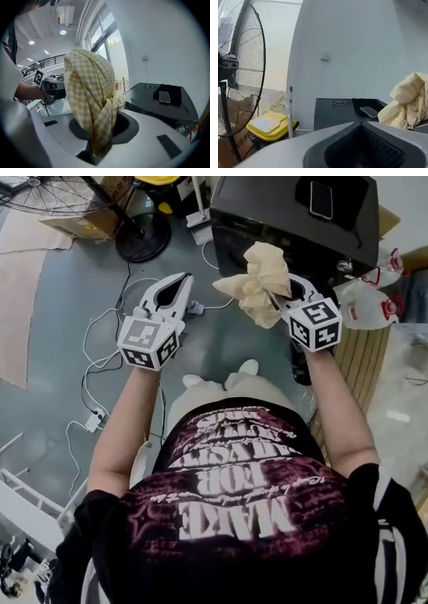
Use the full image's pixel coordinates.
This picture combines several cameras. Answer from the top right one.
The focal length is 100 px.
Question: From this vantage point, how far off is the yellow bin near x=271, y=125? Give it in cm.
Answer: It's 90.4 cm away.

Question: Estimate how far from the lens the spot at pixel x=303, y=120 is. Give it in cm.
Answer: Close to 117.3 cm.

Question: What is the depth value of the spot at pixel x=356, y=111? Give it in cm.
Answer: 61.9 cm or so.

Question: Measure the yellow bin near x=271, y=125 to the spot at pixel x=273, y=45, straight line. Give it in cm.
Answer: ~98.2 cm

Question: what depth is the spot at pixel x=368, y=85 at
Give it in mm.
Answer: 1160 mm or so.

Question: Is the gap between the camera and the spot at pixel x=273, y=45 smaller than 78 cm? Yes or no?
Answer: no

